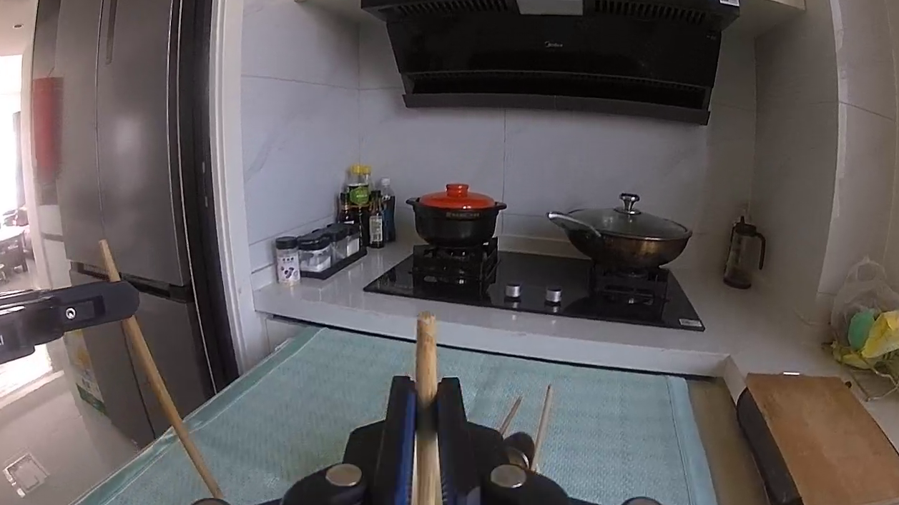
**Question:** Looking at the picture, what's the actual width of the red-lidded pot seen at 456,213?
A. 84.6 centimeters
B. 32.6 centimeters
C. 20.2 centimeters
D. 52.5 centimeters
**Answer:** C.

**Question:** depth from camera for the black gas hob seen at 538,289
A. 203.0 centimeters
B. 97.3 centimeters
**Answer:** B.

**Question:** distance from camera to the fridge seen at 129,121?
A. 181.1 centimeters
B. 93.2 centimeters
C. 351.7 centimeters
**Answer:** B.

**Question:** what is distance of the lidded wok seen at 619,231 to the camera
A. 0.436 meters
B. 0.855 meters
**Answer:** B.

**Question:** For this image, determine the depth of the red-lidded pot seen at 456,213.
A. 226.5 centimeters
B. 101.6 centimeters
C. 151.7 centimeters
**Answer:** B.

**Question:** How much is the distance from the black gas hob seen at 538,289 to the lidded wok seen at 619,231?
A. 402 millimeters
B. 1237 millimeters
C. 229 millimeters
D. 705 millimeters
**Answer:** C.

